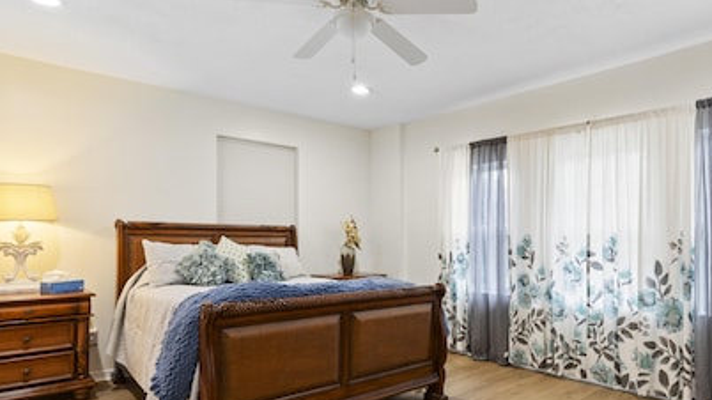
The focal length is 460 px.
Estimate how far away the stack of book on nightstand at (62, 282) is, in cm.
333.2
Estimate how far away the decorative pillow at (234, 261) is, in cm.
398.8
